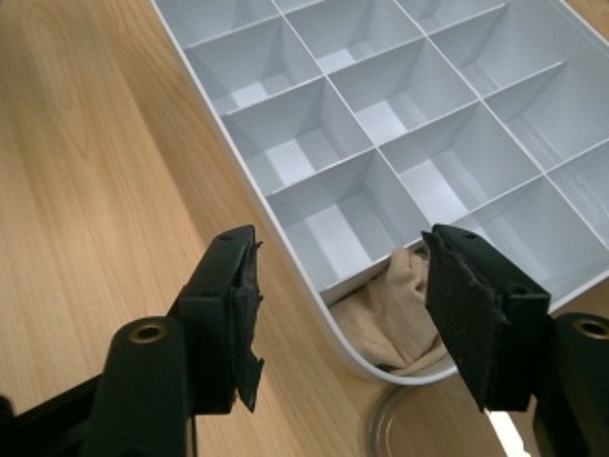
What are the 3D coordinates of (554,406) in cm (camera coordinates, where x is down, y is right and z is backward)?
(2.8, 4.0, -6.5)

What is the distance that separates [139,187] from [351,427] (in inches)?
8.37

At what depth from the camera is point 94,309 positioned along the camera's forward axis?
0.857ft

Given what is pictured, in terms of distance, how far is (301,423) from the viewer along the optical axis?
0.24 meters

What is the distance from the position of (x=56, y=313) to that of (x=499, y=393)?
0.883 ft

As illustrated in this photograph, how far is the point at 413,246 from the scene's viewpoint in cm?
22.1

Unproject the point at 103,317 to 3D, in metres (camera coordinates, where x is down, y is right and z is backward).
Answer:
(0.056, -0.126, -0.260)

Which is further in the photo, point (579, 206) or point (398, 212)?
point (579, 206)

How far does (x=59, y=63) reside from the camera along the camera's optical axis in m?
0.34

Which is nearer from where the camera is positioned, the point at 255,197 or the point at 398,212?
the point at 255,197

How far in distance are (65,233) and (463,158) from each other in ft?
0.93

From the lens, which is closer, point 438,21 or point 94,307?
point 94,307

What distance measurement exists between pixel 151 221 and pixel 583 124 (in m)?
0.31

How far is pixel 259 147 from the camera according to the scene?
0.30 metres

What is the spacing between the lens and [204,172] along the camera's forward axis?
301 mm

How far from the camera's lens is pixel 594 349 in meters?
0.06

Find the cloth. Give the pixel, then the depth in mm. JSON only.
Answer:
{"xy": [394, 315], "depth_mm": 232}

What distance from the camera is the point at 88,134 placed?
31.2 centimetres
